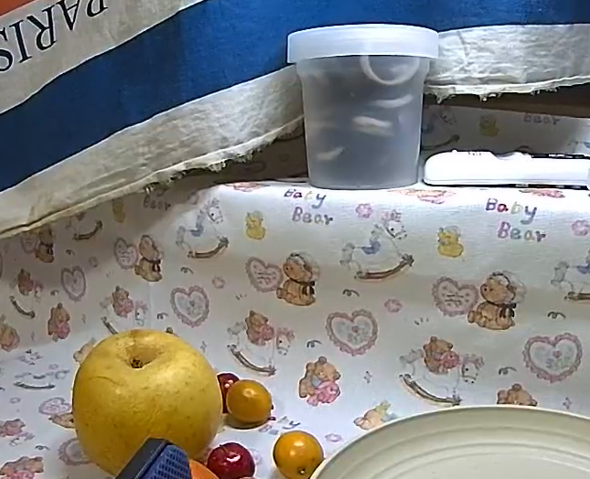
extra depth of point column 115, row 231 over point column 16, row 423: 9 cm
point column 294, row 460-point column 194, row 255 closer to camera: Point column 294, row 460
farther one between point column 283, row 46 and point column 326, row 450: Point column 283, row 46
Euclidean distance point column 283, row 46 to point column 326, row 450: 28 cm
